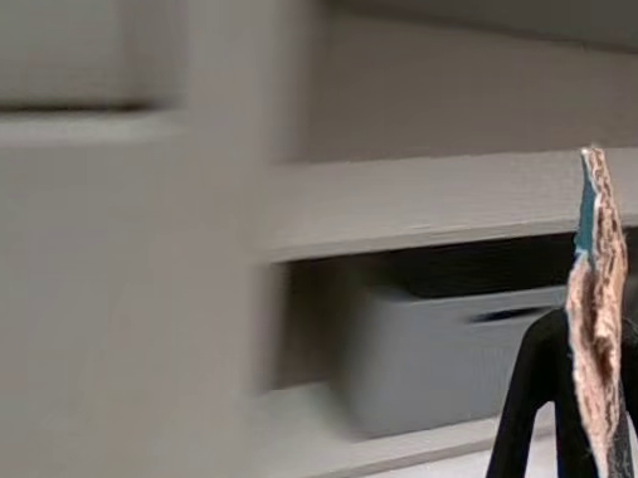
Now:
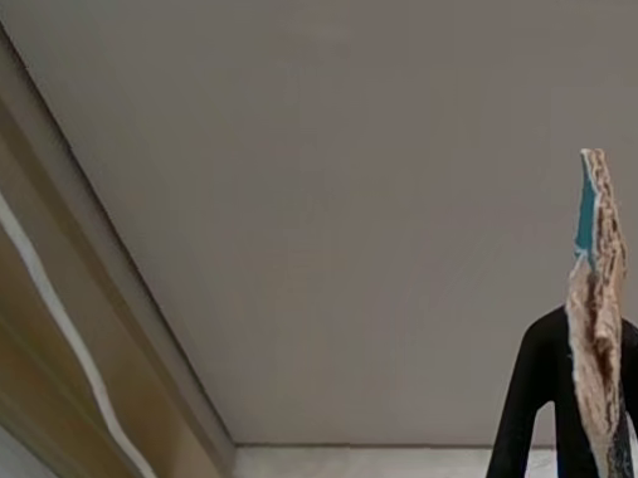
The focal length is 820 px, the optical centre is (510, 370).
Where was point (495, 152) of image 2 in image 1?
out of view
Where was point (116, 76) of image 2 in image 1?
out of view
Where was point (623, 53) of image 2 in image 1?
[65, 191]
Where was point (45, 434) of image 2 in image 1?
out of view
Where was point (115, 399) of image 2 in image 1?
out of view
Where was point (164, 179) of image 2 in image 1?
out of view
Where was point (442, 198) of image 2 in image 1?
out of view
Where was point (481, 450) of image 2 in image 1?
out of view
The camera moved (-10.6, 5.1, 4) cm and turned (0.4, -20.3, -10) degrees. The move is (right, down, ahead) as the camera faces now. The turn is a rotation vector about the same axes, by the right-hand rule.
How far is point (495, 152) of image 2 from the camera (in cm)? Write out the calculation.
In image 1: out of view, so can't triangulate
Depth ~ 46.7 cm
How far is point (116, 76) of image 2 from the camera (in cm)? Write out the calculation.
In image 1: out of view, so can't triangulate
Depth ~ 40.5 cm
